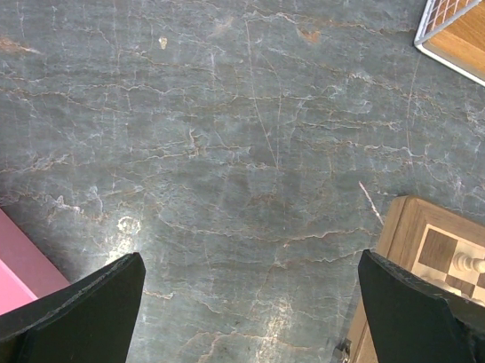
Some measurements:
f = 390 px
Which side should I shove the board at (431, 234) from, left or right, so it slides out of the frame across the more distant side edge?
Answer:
right
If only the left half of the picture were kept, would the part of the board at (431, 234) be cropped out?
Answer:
yes
